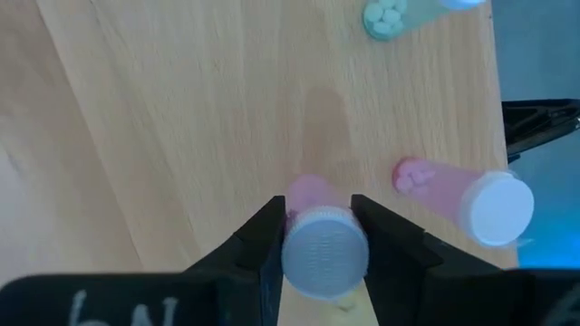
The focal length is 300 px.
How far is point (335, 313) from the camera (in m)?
0.168
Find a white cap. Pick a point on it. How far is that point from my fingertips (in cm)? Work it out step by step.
Where the fingertips would meet: pixel (318, 211), depth ≈ 10.9 cm
White cap: pixel (324, 248), depth ≈ 8.2 cm
Ahead = object depth − fingertip depth = 8.2 − 10.9 = -2.7 cm
Right of the fingertips ≈ -0.1 cm
Down from the fingertips ≈ 0.6 cm
Total distance = √(ahead² + right² + down²) = √((-2.7)² + (-0.1)² + 0.6²) = 2.8 cm
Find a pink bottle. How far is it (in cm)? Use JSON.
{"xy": [482, 199], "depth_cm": 10.0}
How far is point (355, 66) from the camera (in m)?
0.146
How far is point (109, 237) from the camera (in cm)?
18.8
